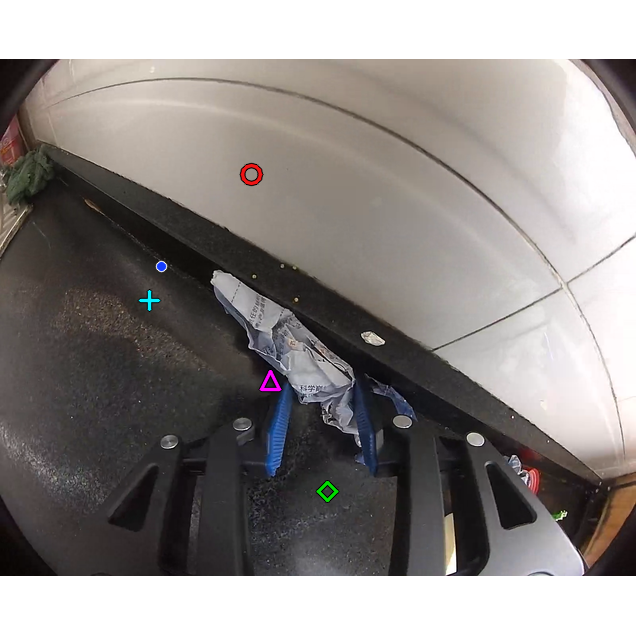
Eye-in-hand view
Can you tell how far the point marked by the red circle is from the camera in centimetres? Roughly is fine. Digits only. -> 10
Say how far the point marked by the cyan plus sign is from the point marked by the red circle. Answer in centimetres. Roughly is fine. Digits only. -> 10
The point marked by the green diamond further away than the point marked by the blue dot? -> no
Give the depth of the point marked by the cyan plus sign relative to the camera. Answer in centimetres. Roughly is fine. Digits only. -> 12
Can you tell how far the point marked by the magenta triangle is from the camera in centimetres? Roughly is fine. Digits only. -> 13
